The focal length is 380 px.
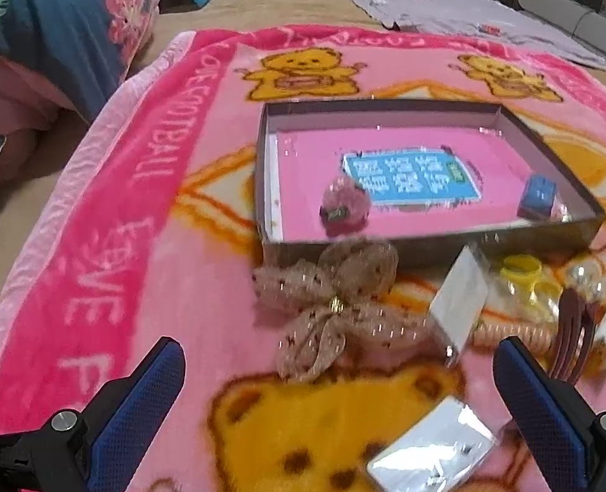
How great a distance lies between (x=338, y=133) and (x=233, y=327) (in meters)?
0.263

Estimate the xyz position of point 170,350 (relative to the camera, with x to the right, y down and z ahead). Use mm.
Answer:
(-39, 31, 105)

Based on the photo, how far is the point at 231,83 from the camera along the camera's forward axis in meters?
0.537

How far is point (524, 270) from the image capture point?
257 millimetres

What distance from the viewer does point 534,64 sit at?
2.161ft

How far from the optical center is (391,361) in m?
0.225

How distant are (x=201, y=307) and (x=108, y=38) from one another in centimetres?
42.3

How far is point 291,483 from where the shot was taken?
0.562 feet

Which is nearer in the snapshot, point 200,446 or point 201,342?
point 200,446

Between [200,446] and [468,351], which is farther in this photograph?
[468,351]

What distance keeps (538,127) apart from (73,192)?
60.7 cm

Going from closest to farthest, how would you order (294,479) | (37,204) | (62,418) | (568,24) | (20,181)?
1. (62,418)
2. (294,479)
3. (37,204)
4. (20,181)
5. (568,24)

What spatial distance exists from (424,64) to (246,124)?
365mm

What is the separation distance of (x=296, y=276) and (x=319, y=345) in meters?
0.045

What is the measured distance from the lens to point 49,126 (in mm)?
486

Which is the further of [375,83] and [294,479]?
[375,83]

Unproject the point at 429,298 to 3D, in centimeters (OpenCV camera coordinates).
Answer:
(8.9, 3.7, 25.6)

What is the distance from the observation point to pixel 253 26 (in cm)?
83.4

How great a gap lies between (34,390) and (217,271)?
17.3 cm

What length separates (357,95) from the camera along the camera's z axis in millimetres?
487

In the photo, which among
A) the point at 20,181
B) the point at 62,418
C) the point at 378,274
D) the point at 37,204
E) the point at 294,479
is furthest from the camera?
the point at 20,181

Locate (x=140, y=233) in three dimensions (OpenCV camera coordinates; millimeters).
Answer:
(-147, -11, 321)

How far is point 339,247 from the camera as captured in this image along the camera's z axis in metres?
0.240
